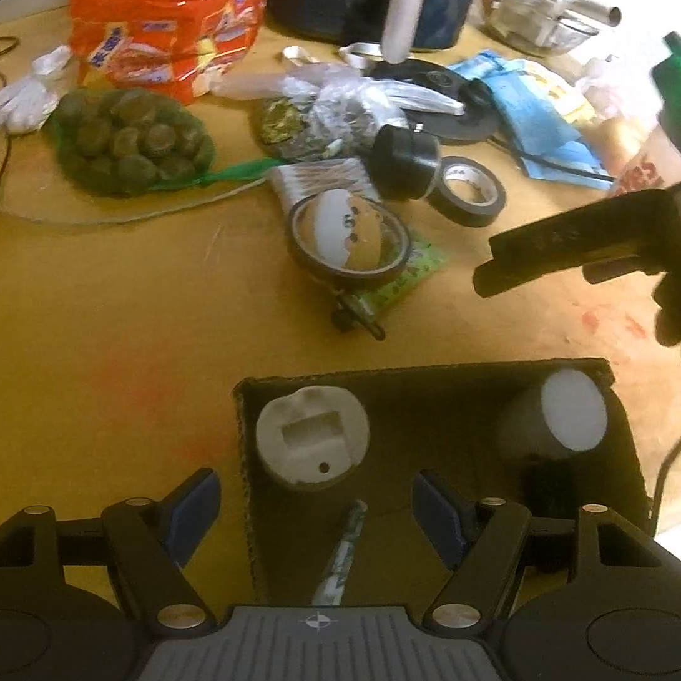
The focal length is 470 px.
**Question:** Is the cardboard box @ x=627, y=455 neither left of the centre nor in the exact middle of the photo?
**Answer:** Yes.

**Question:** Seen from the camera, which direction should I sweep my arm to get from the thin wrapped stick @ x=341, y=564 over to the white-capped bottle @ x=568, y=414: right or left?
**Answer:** Right.

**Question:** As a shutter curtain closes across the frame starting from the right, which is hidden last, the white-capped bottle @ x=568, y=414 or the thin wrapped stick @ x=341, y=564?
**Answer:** The thin wrapped stick.

